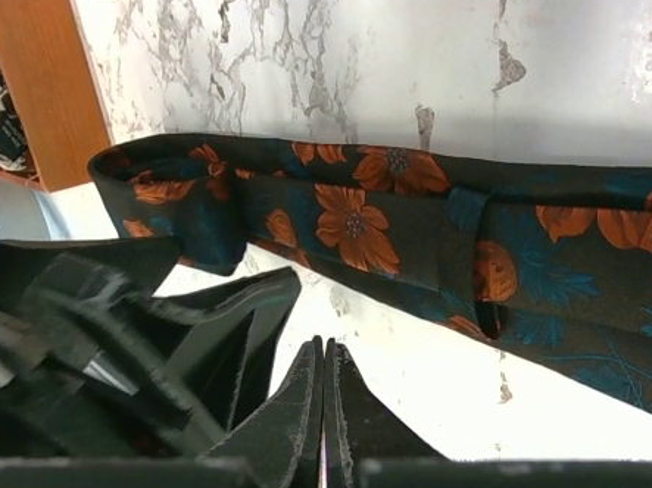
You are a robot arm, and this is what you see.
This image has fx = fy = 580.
the camera and the surface at (253, 113) less than 50 centimetres apart? yes
which is nearer, the surface at (127, 102) or the surface at (415, 371)
Tell me briefly. The surface at (415, 371) is in front.
If you stretched a string from the surface at (253, 113) straight to the surface at (415, 371), how long would it be? Tell me briefly. That's roughly 13.0 centimetres.
How far does the surface at (186, 94) lie from the point of view of this shot? Tell me briefly. 29.1 centimetres.
How far is the surface at (620, 287) from the surface at (225, 47)? Tell me briefly. About 18.7 centimetres apart.
What is the depth value of the surface at (149, 357)? Tell me briefly. Roughly 14.0 centimetres from the viewpoint.
